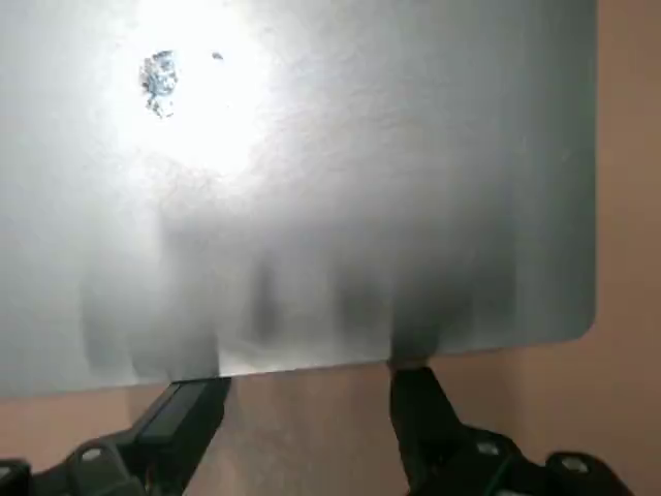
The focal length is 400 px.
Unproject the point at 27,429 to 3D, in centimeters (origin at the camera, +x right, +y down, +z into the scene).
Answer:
(-11.9, 6.9, 15.4)

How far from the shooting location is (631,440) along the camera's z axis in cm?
17.2

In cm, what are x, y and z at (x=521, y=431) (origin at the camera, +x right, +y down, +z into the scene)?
(7.9, 7.6, 16.8)

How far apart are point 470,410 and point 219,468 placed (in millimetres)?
106

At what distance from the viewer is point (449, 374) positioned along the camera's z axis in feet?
0.535

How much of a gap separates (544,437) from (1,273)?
0.732 feet

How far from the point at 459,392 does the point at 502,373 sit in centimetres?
2.0

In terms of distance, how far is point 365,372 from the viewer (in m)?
0.162

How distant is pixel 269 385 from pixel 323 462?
0.041 metres

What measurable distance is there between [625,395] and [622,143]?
0.349 ft

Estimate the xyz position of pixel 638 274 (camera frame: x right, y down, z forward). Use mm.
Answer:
(128, 9, 165)

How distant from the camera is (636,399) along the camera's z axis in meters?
0.171

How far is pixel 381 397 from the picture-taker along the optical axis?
0.536 feet

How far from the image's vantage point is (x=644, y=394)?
17.1cm

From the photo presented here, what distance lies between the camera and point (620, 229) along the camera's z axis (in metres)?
0.163

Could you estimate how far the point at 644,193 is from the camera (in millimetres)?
162

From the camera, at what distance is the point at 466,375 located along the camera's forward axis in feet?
0.537

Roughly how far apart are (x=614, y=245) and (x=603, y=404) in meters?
0.069
